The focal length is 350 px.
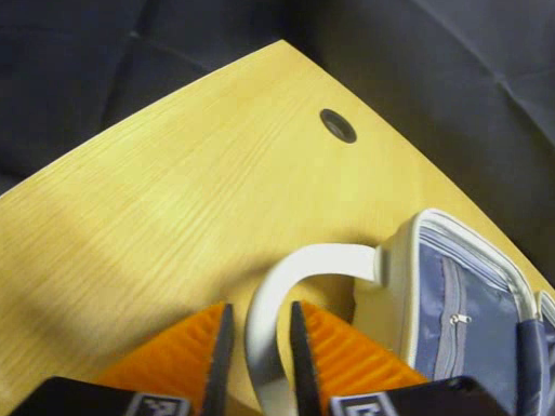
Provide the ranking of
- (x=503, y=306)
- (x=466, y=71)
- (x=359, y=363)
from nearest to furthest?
(x=359, y=363)
(x=503, y=306)
(x=466, y=71)

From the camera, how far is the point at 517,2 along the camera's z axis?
31.5 cm

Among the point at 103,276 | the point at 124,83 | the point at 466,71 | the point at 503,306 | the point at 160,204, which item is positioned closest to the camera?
the point at 103,276

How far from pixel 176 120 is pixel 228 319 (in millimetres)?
154

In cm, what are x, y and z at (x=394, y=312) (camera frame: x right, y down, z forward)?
(5.7, 6.0, 15.9)

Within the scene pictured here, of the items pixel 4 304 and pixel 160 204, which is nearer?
pixel 4 304

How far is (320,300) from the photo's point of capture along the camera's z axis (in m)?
0.205

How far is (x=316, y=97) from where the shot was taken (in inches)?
15.18

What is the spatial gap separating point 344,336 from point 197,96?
0.709ft

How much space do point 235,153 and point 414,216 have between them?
12.9 centimetres

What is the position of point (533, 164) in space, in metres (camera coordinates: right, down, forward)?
(0.436, -0.066, 0.468)

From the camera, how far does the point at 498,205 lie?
544 mm

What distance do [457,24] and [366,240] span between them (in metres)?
0.371

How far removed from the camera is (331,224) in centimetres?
26.1

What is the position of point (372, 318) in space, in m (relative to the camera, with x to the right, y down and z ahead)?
(0.051, 0.069, 0.175)

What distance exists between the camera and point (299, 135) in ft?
1.012

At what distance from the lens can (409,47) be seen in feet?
1.358

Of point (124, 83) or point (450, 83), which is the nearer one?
point (450, 83)

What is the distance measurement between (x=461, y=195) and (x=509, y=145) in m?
0.126

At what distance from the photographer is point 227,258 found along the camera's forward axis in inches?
7.25

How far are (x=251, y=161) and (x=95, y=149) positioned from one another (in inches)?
4.40

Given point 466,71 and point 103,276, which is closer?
point 103,276

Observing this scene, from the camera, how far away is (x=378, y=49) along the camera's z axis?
0.431 metres
